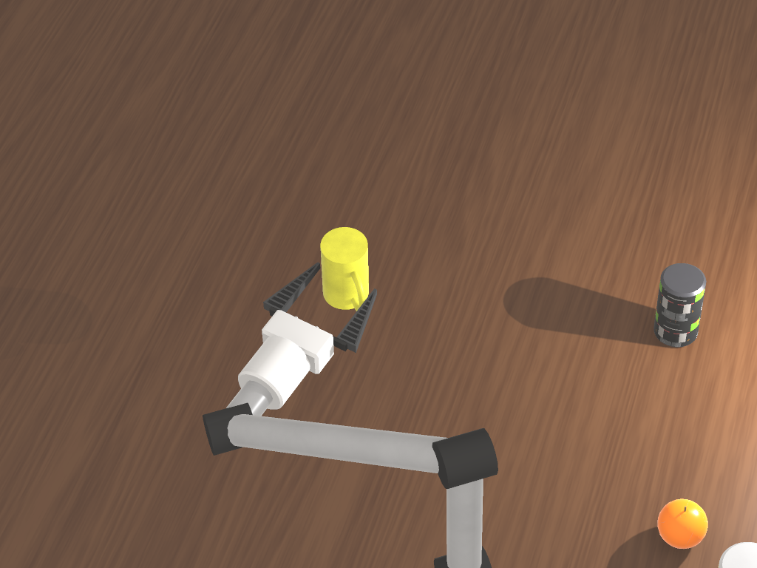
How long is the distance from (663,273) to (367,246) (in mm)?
440

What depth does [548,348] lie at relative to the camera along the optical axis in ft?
8.751

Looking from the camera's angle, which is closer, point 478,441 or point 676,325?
point 478,441

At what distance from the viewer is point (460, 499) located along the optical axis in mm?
2124

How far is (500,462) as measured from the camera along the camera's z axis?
2533 mm

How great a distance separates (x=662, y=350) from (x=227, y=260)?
690mm

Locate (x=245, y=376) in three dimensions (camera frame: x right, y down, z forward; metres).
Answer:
(-0.180, 0.126, 2.421)

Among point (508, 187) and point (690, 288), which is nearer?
point (690, 288)

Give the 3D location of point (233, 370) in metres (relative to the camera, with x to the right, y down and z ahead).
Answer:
(-0.216, 0.128, 2.658)

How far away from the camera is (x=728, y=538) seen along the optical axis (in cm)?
243.8

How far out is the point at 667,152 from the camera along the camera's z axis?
293.4cm

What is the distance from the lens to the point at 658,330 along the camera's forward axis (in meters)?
2.655

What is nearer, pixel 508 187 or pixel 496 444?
pixel 496 444

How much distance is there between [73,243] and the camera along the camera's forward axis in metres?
2.839

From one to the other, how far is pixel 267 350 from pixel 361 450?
0.980ft

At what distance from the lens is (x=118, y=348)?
8.834 ft

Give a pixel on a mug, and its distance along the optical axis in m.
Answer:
[344, 268], 2.509 m

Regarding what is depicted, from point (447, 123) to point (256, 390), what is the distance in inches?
30.37
